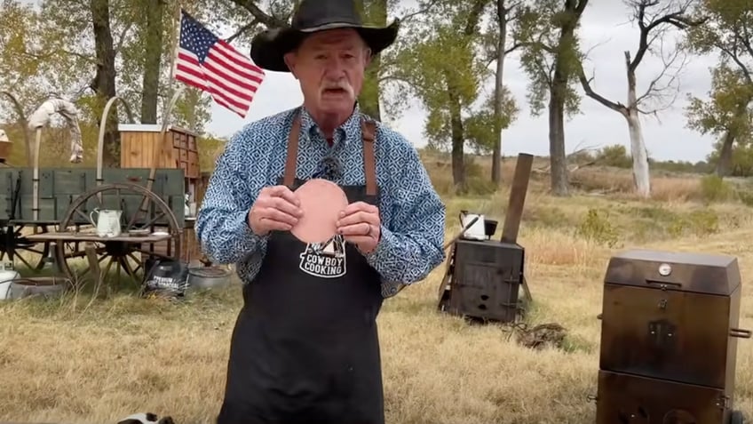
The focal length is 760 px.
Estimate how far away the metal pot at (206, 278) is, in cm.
653.5
